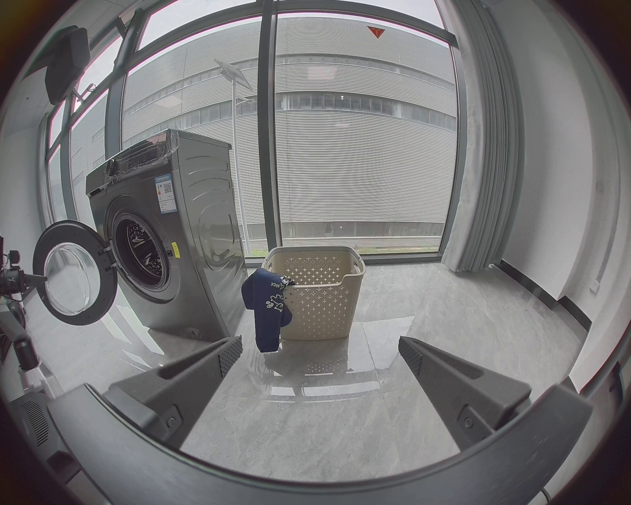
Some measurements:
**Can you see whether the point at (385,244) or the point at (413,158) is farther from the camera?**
the point at (385,244)

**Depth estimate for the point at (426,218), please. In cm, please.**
126.5 cm

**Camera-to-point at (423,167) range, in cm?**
108.6 cm

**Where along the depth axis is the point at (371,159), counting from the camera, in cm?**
106.5 cm

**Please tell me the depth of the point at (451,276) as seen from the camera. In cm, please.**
112.9 cm

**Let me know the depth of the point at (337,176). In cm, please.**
110.9 cm

